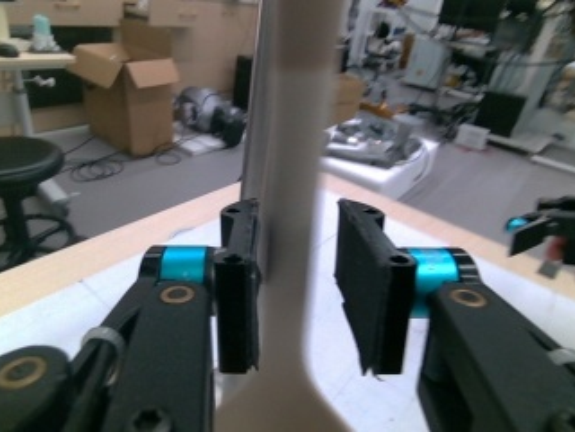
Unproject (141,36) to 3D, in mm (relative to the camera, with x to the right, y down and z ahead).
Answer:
(-880, -1073, 2273)

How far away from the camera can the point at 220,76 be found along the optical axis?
311.5 cm

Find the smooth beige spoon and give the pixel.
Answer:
(290,180)

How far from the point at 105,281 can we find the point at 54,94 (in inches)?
93.61

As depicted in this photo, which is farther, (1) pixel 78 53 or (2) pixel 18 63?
(1) pixel 78 53

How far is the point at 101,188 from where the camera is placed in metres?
1.839

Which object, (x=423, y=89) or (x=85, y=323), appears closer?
(x=85, y=323)

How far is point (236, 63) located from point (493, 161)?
2151mm

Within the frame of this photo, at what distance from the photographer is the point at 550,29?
129.33 inches

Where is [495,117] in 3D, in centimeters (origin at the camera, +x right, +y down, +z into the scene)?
(168.9, -80.2, 329.7)

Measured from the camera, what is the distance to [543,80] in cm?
327.2

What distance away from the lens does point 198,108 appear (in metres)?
2.491

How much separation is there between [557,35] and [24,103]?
3.902 metres

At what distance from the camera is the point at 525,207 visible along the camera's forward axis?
236.6 centimetres

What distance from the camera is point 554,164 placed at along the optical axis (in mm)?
3096

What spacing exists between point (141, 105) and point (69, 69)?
50.4 cm

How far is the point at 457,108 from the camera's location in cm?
350.9

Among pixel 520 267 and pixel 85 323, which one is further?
pixel 520 267
